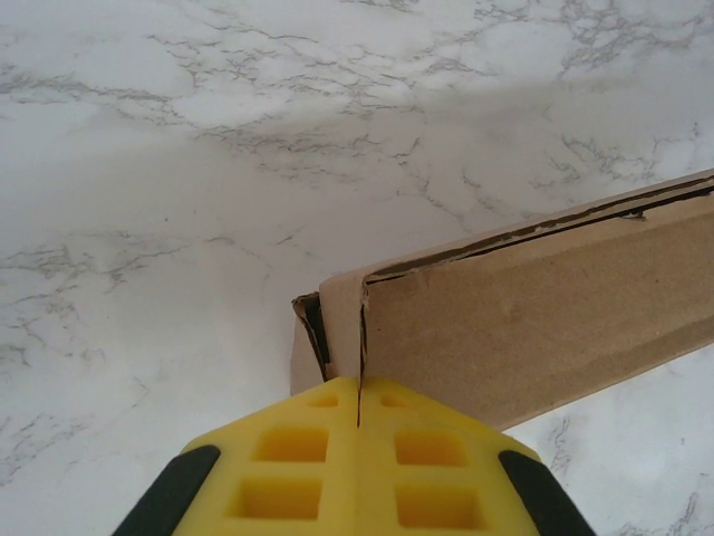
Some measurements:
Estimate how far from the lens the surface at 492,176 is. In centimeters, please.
33.4cm.
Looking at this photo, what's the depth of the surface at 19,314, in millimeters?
246mm.
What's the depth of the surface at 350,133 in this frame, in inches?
12.6in.
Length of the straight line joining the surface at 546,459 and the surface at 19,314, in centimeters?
33.1cm.
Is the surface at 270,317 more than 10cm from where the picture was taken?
Yep.
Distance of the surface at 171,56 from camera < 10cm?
Nope.
